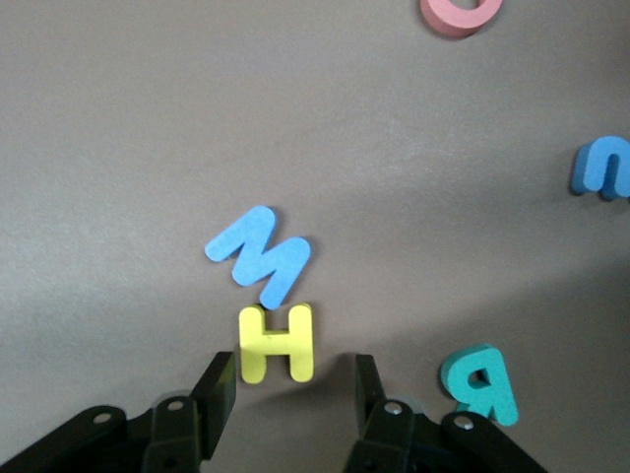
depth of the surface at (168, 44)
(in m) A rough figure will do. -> I'd say 0.16 meters.
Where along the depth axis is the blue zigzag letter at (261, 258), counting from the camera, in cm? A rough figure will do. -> 16 centimeters from the camera.
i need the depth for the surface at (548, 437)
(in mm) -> Close to 165 millimeters.
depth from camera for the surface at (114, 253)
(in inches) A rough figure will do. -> It's 6 inches away.
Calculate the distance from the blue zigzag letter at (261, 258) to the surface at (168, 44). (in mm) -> Just about 99 millimeters.
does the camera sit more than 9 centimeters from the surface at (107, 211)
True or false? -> True.
